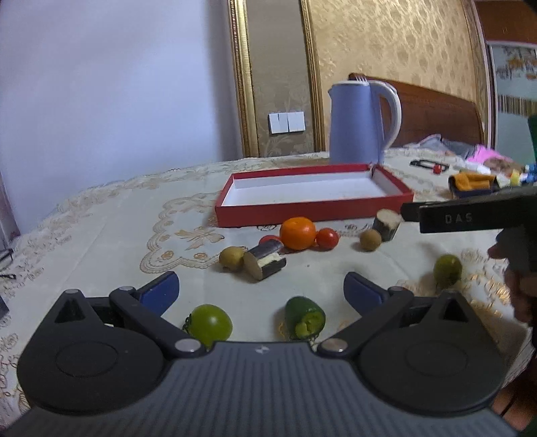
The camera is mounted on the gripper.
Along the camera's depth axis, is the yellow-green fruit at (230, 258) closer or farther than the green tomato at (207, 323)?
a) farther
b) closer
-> a)
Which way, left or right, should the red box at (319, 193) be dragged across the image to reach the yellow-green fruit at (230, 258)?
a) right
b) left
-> b)
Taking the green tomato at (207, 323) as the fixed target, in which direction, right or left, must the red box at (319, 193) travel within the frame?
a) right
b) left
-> b)
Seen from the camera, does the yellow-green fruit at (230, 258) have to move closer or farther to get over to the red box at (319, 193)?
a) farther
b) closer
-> a)
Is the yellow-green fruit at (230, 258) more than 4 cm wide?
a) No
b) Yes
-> a)
